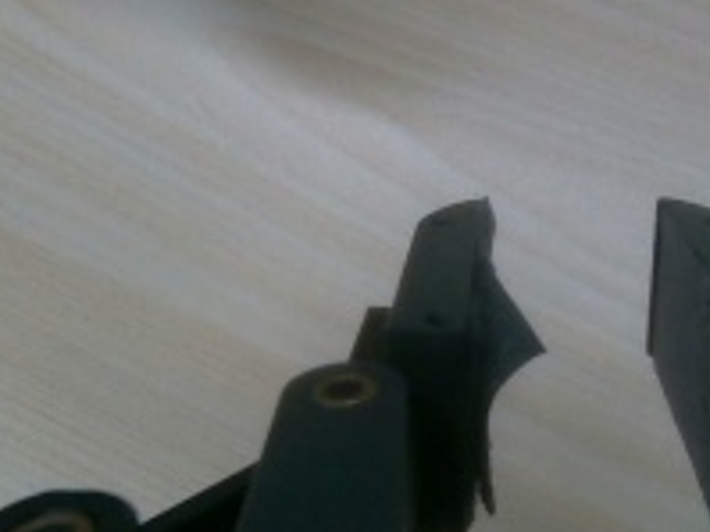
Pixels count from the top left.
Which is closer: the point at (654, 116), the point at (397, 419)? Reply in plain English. The point at (397, 419), by the look of it.
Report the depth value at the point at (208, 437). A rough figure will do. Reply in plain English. Approximately 18 cm.
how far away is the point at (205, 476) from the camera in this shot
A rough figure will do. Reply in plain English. The point at (205, 476) sits about 18 cm away.
